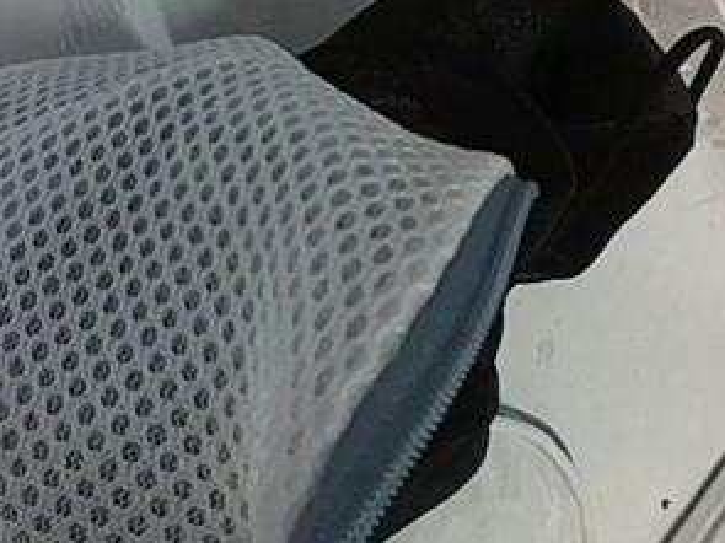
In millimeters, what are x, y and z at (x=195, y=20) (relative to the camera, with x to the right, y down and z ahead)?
(-45, -68, 219)

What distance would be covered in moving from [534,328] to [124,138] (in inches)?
8.96

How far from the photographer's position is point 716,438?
0.43m

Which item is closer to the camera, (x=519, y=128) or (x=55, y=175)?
(x=55, y=175)

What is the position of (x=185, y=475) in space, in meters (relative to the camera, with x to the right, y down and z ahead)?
(-0.022, 0.026, 0.102)

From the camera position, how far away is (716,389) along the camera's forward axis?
429 mm

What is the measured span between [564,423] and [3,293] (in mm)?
263

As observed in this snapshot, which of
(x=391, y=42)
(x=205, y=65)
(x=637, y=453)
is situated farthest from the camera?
(x=637, y=453)

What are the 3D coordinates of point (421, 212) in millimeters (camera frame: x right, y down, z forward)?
(7, -6, 93)

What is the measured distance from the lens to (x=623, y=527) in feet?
1.21

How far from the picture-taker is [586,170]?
221mm

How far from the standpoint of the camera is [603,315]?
1.148 ft

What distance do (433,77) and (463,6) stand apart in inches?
0.73

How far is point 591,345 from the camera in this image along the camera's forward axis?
34.5 cm

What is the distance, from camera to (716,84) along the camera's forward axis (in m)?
0.29

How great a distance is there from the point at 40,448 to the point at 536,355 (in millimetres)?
238

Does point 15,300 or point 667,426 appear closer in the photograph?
point 15,300

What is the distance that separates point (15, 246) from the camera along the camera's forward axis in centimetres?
11.5

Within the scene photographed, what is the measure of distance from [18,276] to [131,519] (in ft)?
0.13

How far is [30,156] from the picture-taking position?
4.72 inches

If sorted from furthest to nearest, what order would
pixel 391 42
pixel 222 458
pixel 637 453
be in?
pixel 637 453 → pixel 391 42 → pixel 222 458

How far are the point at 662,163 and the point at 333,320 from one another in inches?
7.03
